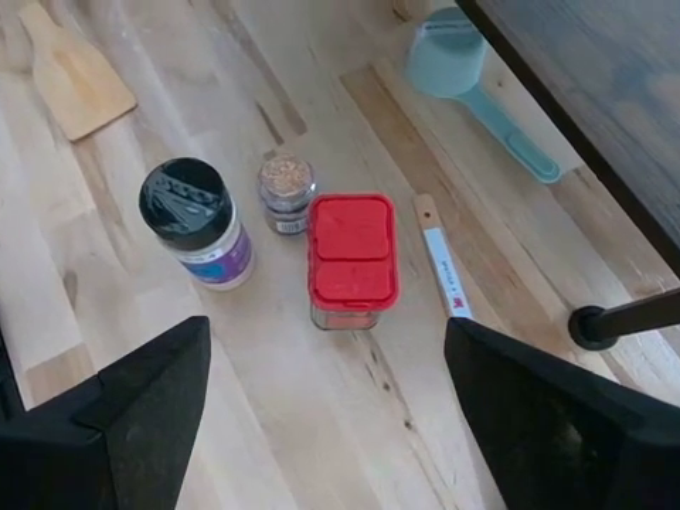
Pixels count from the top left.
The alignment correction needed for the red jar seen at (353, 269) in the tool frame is 2.5 cm to the right and 3.7 cm down.
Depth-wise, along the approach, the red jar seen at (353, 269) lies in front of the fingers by 13.3 cm.
